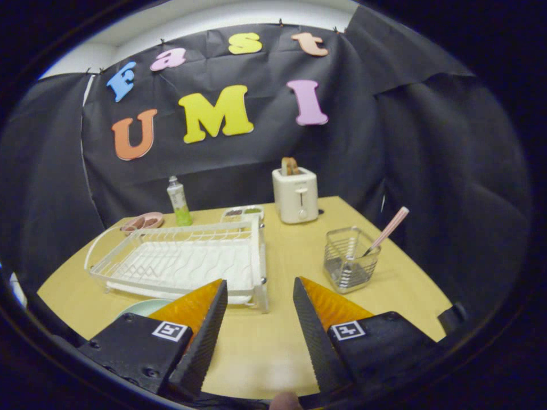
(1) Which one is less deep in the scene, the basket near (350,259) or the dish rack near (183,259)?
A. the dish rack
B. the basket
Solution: B
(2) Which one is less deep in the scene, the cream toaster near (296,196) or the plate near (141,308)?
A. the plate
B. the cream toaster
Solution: A
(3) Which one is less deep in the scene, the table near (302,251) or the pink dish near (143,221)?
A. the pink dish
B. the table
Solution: B
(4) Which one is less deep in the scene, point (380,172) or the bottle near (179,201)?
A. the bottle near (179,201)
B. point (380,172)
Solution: A
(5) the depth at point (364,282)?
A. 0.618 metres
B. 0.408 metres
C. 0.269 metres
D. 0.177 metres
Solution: C
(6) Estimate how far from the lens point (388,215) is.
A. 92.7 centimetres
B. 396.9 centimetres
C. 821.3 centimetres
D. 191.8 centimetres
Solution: A
